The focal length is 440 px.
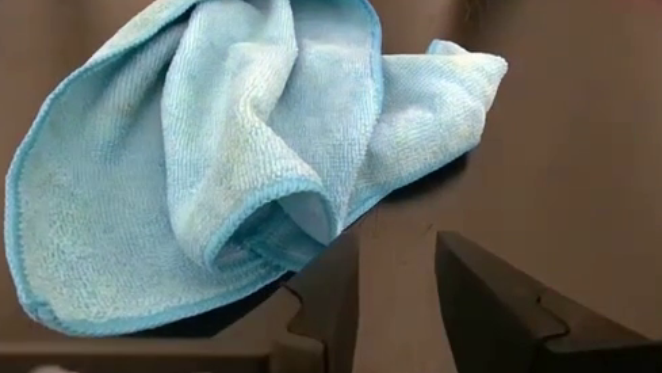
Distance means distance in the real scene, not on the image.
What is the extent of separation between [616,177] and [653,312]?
75 millimetres

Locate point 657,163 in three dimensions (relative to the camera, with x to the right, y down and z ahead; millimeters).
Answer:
(182, -13, 233)

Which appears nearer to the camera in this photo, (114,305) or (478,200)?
(114,305)

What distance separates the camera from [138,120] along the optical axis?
0.693 ft

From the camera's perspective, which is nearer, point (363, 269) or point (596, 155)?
point (363, 269)

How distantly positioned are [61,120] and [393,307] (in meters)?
0.16

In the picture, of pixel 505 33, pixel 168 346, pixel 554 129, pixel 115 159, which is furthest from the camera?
pixel 505 33

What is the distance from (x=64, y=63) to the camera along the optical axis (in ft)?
0.84

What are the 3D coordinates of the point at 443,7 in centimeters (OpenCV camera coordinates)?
(8.2, -13.1, 31.2)

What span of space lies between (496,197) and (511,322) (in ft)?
0.53

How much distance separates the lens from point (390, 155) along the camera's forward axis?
208 mm

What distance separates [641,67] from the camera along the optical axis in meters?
0.28

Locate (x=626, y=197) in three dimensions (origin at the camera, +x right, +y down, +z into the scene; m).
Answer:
(0.153, 0.006, 0.218)

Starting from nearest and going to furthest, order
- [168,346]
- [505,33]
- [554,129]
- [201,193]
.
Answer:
[168,346]
[201,193]
[554,129]
[505,33]

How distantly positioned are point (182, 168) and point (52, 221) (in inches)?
2.19

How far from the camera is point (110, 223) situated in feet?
0.62

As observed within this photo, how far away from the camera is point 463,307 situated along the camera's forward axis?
0.09 meters

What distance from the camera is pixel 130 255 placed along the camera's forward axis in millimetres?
183

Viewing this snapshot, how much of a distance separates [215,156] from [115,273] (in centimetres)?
6.1

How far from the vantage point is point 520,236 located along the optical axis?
0.20 metres

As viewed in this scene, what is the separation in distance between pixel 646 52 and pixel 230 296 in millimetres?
318

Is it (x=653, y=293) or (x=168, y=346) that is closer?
(x=168, y=346)

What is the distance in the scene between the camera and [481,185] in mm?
219
